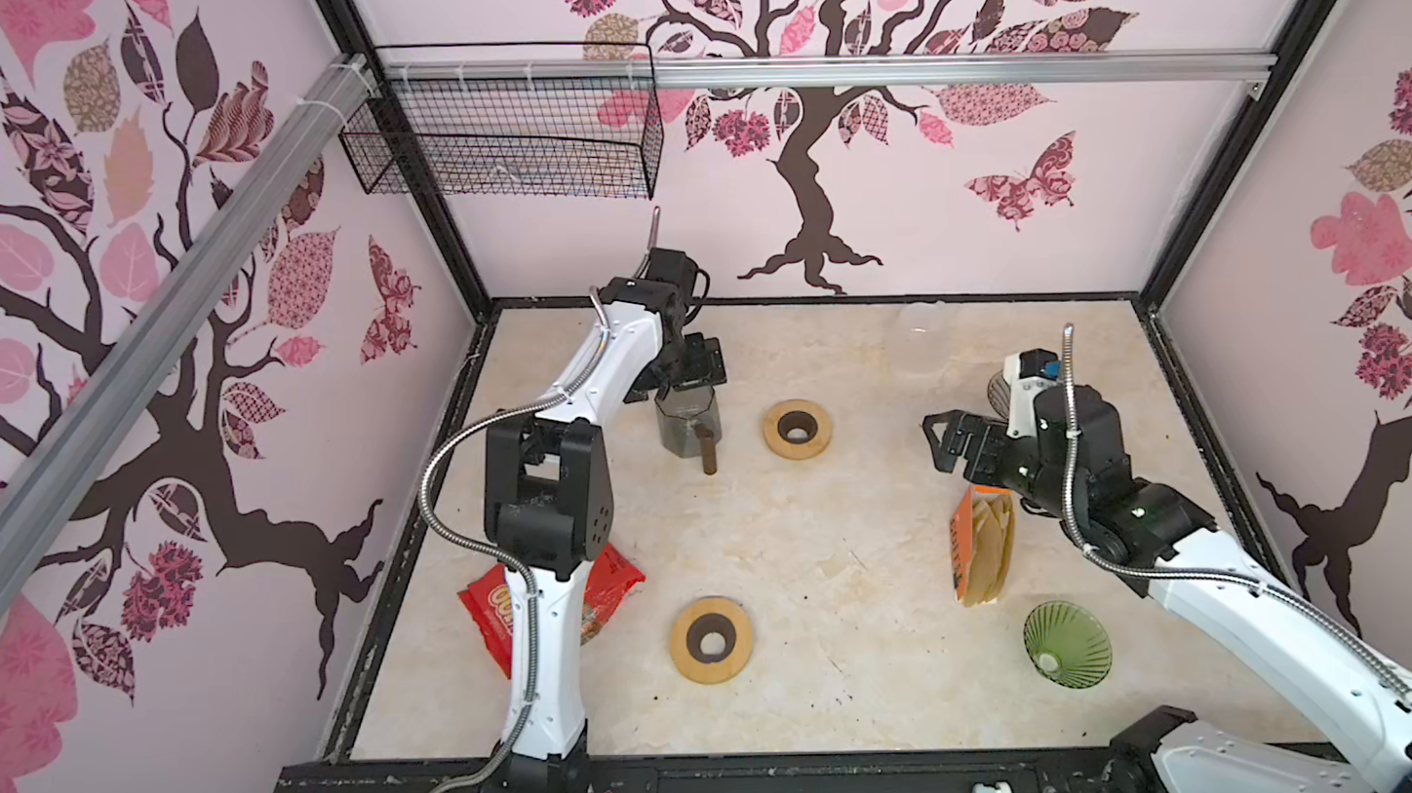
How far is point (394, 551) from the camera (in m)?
0.986
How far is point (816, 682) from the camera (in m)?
0.836
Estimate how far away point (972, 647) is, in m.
0.867
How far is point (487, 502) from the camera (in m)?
0.584
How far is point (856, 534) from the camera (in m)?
0.957
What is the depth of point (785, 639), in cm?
86.5
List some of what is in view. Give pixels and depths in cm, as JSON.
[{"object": "translucent plastic cup", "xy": [921, 335], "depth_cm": 115.3}]
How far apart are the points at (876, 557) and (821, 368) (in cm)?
33.1
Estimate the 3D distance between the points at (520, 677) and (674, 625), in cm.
26.3
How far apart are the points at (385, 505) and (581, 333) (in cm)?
38.8
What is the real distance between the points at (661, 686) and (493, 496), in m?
0.384
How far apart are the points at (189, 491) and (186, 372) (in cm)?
11.2
